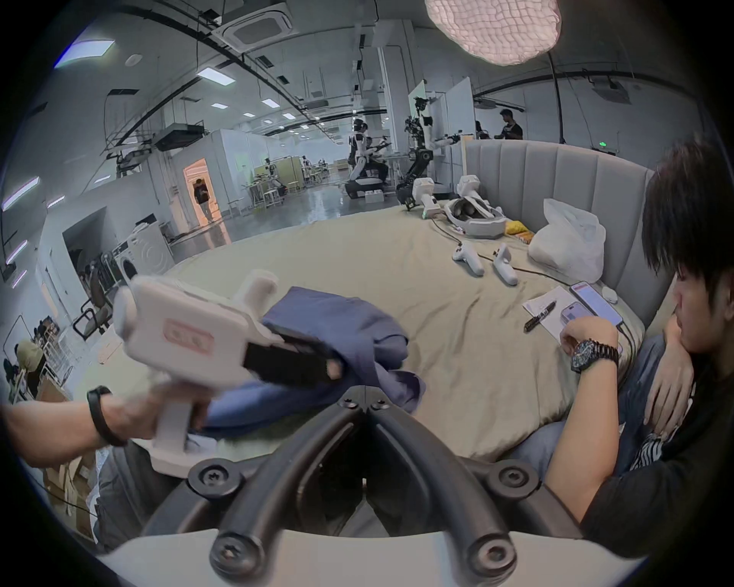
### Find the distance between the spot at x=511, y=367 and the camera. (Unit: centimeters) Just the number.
28.3

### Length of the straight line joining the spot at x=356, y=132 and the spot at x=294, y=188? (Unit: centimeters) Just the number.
371.5

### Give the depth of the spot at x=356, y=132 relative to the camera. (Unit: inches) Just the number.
127.0

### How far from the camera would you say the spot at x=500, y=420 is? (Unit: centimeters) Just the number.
22.2

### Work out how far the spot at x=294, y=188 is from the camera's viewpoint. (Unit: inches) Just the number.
245.3

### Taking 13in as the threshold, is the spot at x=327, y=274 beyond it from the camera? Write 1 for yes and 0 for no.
1

